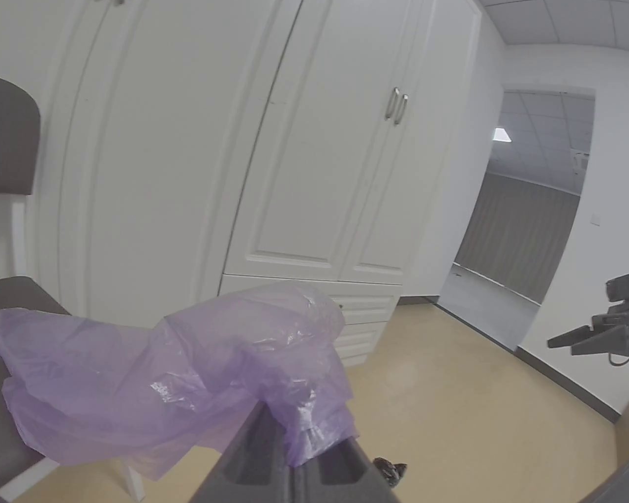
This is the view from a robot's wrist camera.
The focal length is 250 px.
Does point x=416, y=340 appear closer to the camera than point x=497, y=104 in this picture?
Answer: yep
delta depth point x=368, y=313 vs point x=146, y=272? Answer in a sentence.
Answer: It's 0.51 m farther away.
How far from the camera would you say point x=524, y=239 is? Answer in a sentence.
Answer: The depth is 5.14 m.
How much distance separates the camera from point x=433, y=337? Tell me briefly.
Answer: Somewhere near 1.76 m.
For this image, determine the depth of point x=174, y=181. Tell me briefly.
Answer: Depth: 0.49 m.
